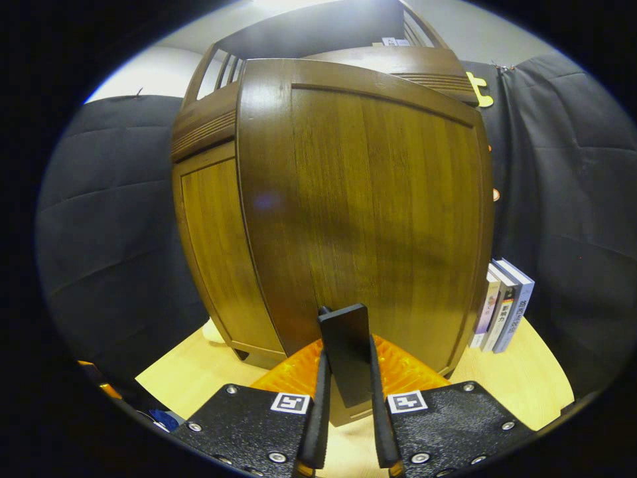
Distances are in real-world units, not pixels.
| point <180, 196> / point <351, 351> distance | 40.0cm. |
| depth of point <351, 351> | 11.7cm. |
| true distance point <472, 333> to point <499, 267> | 20.4cm. |
